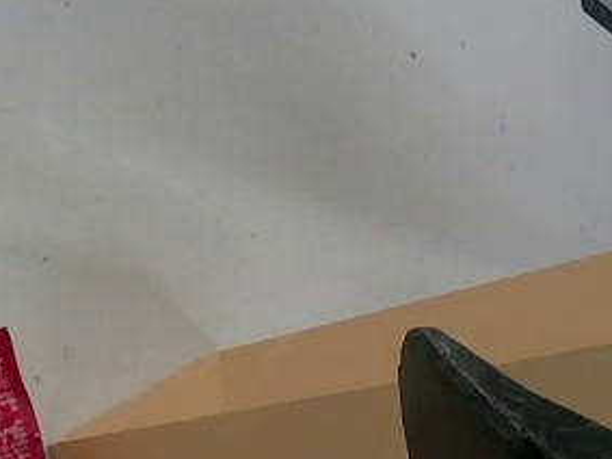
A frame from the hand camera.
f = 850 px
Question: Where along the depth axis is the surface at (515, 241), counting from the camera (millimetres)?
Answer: 674 millimetres

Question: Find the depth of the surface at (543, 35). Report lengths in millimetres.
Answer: 810 millimetres

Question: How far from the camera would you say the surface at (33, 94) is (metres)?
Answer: 0.400 metres

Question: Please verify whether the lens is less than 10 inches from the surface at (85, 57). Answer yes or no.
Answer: no

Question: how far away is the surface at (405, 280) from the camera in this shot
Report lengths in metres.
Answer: 0.565 metres

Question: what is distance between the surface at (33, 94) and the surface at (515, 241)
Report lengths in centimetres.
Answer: 40.7 centimetres

